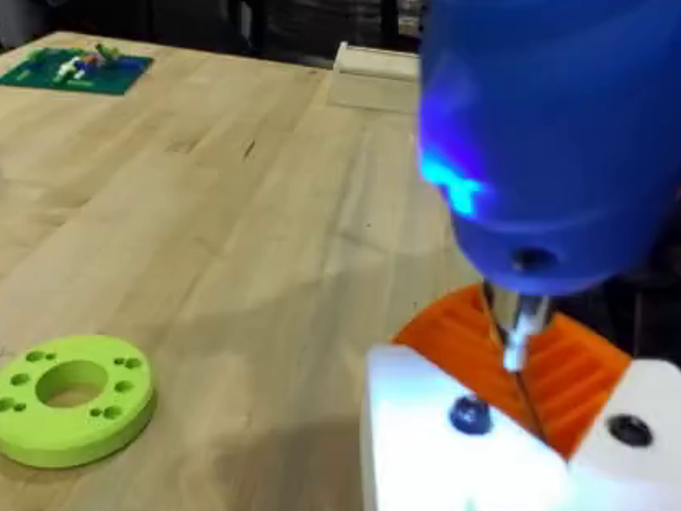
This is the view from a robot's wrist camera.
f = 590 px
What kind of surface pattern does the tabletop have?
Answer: Light wood grain
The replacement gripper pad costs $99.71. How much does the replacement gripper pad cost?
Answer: $99.71
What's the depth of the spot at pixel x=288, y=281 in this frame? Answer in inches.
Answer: The camera is 17.9 in from the spot at pixel x=288, y=281.
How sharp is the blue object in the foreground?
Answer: It is blurry and out of focus.
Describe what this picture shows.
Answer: A wooden table holds a lime-green disc with holes and a green board with small colorful pieces, while a blurry blue object and white and orange gripper parts fill the right side.
